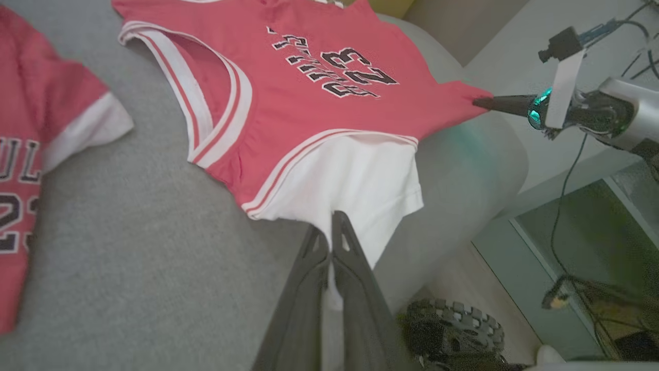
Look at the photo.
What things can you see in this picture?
There are red and white sports jerseys on a grey surface, dark gripper fingers, another robot arm, cables and a black knobby wheel.
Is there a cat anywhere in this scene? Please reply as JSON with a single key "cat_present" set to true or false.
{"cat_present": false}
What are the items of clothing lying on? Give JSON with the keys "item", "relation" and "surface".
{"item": "red and white jerseys", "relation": "on", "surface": "grey fabric-like surface"}
what is distance between the wheel near column 453, row 330 and the spot at pixel column 83, row 13
Answer in millimeters. Just the number.
646
From the camera's point of view, which is nearer: the spot at pixel column 63, row 323 or the spot at pixel column 192, row 153?
spot at pixel column 63, row 323
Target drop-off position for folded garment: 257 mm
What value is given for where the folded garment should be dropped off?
257 mm
At what distance from the camera does the wheel near column 453, row 330 appear in millimeters? Just the number.
438
